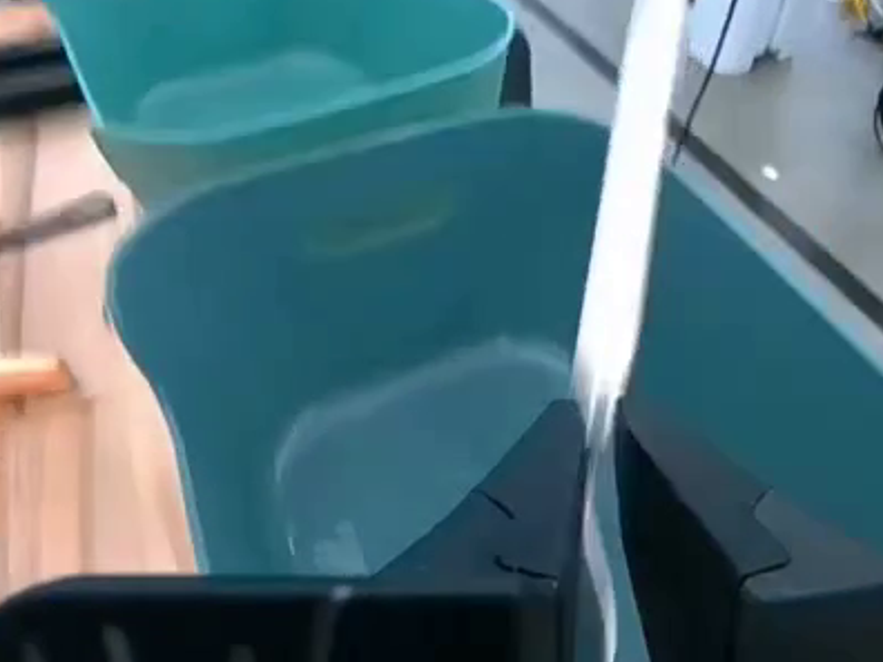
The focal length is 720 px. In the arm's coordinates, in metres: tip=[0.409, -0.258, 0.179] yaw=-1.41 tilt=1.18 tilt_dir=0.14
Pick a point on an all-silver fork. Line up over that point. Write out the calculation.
All-silver fork: pixel (629, 228)
Spot straight below the gripper: (606, 423)
Gap right in the picture ≈ 0.004 m
Gap up in the picture ≈ 0.028 m
Picture right, in the arm's axes = (cos(yaw), sin(yaw)) = (cos(-1.41), sin(-1.41)) = (0.160, -0.987)
Picture up, in the arm's axes = (-sin(yaw), cos(yaw)) = (0.987, 0.160)
Move = gap right × picture right + gap up × picture up = 0.004 × (0.160, -0.987) + 0.028 × (0.987, 0.160) = (0.028, 0.001) m
Target = tip + move = (0.409, -0.258) + (0.028, 0.001) = (0.437, -0.257) m
Distance to move = √(0.028² + 0.001²) = 0.028 m
Lined up before moving (within 0.02 m)? 0.028 ≥ 0.02, so no
